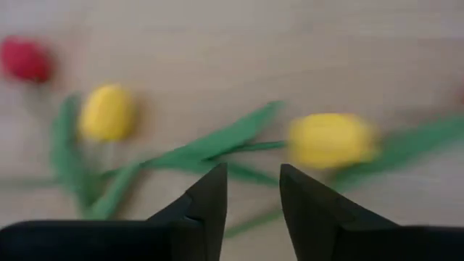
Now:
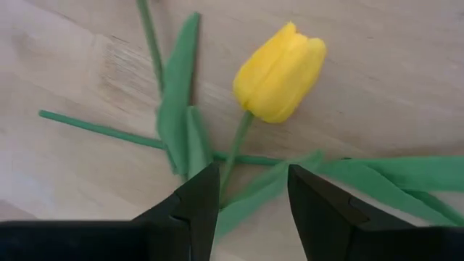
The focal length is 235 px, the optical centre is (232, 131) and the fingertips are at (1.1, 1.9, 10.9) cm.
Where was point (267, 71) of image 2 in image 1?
[98, 112]
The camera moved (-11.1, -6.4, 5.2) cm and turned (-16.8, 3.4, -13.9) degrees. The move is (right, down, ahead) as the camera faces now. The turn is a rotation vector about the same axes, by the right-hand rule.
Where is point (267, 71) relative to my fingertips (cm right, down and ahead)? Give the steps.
Same point in image 1: (98, 112)
Lens distortion: small
Corrected for the turn = (98, 112) rotated by (16.8, -3.4, 13.9) degrees = (84, -2)
Shift in x = 84 - 267 = -183 px
Pixels from centre = 84 - 232 = -148 px
Depth = (focal length × move right - pixels from centre × move ahead) / shift = (235 × (-11.1) - (-148) × 5.2) / (-183) = (-2608.5 - (-769.6)) / (-183) = -1838.9 / (-183) = 10.0 cm
Right of the camera = (x - centre x) × depth / focal length = (267 - 232) × 10.0 / 235 = 1.5 cm
Down from the camera = (y - centre y) × depth / focal length = (71 - 131) × 10.0 / 235 = -2.6 cm
Offset = (right, down, depth) - fingertips = (1.5, -2.6, 10.0) - (1.1, 1.9, 10.9) = (0.4, -4.5, -0.9) cm
Between the fingers? no
